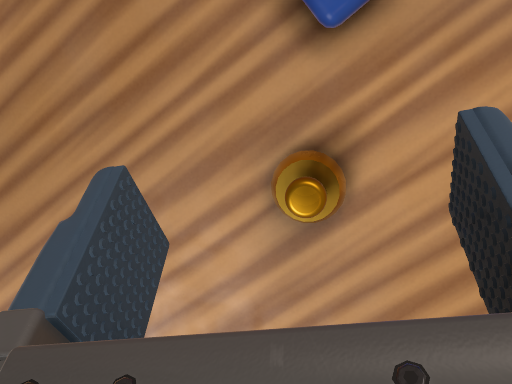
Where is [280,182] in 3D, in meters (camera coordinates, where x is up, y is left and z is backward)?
(0.005, -0.014, -0.239)

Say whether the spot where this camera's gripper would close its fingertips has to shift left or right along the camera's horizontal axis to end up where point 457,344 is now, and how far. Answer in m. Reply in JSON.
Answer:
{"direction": "right", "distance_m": 0.018}

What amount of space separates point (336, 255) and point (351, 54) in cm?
11.9

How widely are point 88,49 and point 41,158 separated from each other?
3.15 inches

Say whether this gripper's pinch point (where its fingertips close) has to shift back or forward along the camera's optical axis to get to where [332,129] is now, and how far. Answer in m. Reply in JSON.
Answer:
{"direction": "forward", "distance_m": 0.114}

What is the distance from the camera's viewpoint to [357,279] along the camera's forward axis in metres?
0.263

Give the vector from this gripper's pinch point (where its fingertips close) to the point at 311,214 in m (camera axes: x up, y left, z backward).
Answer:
(-0.013, -0.018, -0.089)

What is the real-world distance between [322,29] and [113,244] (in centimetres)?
17.5

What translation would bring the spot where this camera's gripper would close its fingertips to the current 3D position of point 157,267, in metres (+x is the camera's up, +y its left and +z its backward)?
(-0.026, 0.043, -0.008)

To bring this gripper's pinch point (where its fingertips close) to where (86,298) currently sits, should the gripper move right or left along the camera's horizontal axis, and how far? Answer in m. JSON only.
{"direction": "left", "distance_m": 0.051}

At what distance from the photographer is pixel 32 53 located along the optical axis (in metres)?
0.266

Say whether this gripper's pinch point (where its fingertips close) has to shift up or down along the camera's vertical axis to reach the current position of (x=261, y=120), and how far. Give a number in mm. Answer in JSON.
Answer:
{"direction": "up", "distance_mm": 41}

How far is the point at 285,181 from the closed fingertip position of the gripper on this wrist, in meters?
0.107

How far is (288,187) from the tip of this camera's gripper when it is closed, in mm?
90

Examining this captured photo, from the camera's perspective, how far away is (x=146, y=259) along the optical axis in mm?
134

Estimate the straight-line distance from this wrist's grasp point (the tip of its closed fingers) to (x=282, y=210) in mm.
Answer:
115

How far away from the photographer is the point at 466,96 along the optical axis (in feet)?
0.751

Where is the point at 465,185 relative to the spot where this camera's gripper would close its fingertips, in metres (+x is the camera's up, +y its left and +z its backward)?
(0.000, -0.044, 0.021)

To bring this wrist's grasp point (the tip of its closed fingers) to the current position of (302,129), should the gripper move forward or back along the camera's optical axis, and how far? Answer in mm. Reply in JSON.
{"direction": "forward", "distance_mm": 117}

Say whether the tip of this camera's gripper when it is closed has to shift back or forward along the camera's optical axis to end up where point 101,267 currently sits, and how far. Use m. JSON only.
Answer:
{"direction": "back", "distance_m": 0.022}
